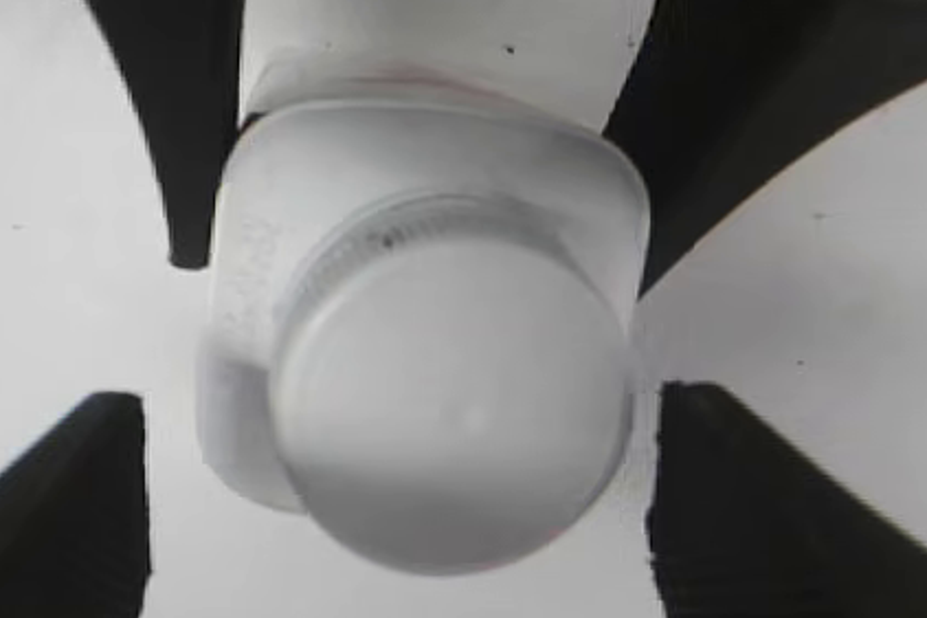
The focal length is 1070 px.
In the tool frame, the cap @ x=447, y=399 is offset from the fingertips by 0.4cm right, 0.9cm up and 0.1cm forward.
